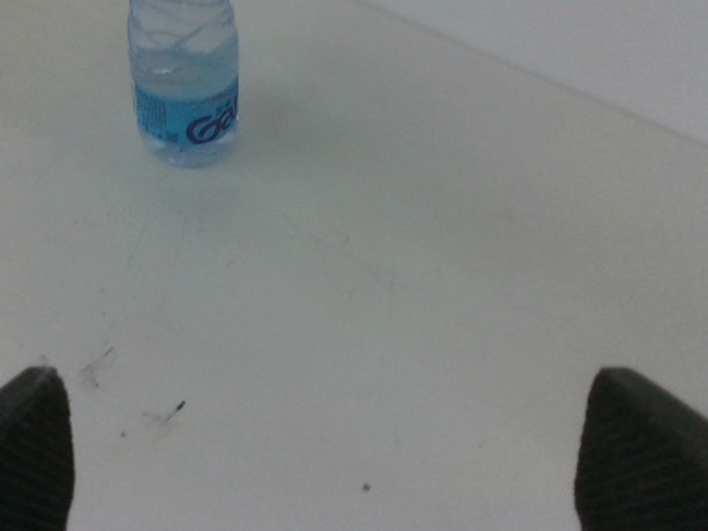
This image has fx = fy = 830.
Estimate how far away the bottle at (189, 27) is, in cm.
48.0
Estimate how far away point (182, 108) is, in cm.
49.7
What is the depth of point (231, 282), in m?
0.49
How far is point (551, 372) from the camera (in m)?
0.47
